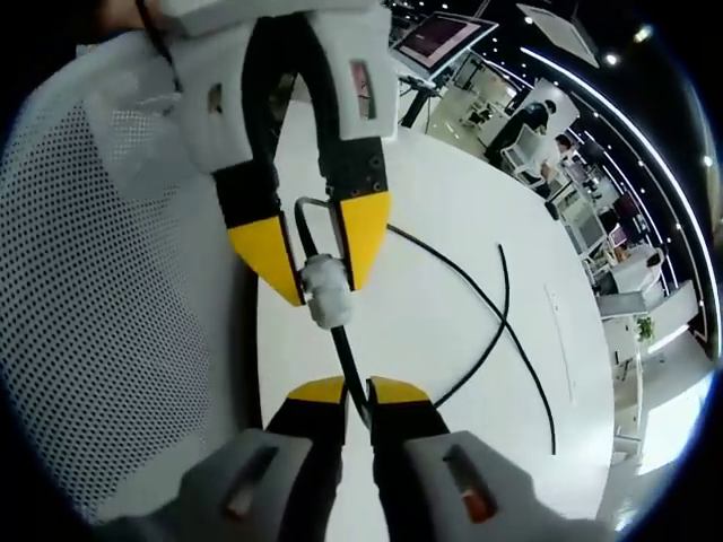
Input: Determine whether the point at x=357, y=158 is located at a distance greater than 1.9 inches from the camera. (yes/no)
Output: Yes
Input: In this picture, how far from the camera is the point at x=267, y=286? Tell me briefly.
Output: I'd estimate 8.6 inches.
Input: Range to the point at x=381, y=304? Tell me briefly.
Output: The camera is 10.0 inches from the point at x=381, y=304.
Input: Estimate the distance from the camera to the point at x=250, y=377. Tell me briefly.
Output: Approximately 7.2 inches.
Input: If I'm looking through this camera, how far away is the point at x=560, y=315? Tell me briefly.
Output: The depth is 16.5 inches.
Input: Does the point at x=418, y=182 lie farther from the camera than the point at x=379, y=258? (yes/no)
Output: Yes
